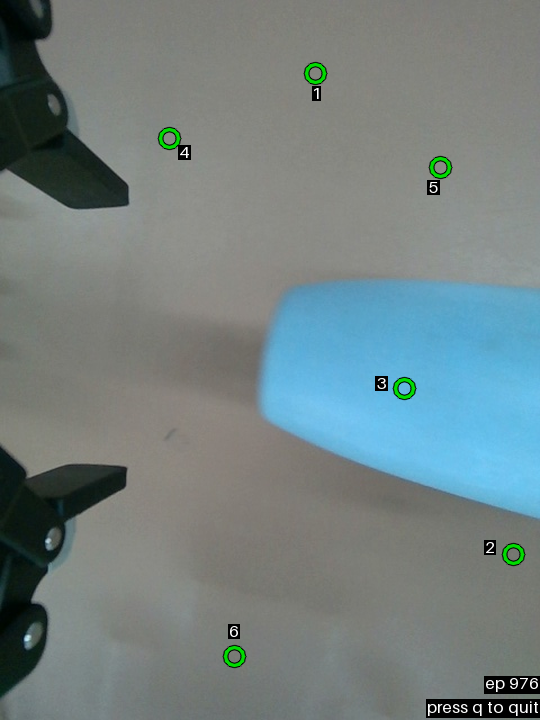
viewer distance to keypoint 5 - 42.0 centimeters
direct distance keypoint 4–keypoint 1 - 15.9 centimeters
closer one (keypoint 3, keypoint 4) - Keypoint 3
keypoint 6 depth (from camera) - 52.8 centimeters
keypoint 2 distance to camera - 46.7 centimeters
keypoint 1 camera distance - 42.1 centimeters
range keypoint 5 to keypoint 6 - 59.6 centimeters
